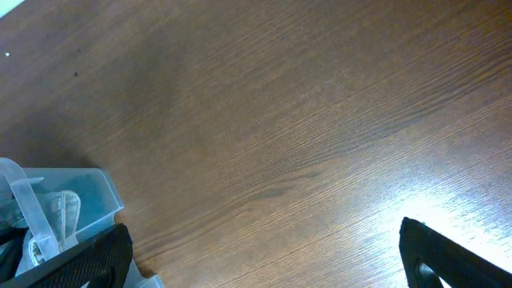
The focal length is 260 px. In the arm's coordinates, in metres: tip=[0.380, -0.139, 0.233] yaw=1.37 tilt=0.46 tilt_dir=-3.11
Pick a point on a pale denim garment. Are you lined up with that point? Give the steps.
Pale denim garment: at (59, 203)
Going straight down, the gripper lands at: (275, 173)
Offset right in the picture ≈ -0.226 m
Offset up in the picture ≈ -0.029 m
Picture right, in the arm's axes = (cos(yaw), sin(yaw)) = (cos(1.37), sin(1.37)) = (0.199, 0.980)
Picture up, in the arm's axes = (-sin(yaw), cos(yaw)) = (-0.980, 0.199)
Move = offset right · picture right + offset up · picture up = -0.226 · (0.199, 0.980) + (-0.029) · (-0.980, 0.199) = (-0.017, -0.227) m
New position = tip + move = (0.380, -0.139) + (-0.017, -0.227) = (0.363, -0.366) m
Length of the move = √((-0.017)² + (-0.227)²) = 0.228 m
Lined up (within 0.02 m)? 0.228 ≥ 0.02, so no
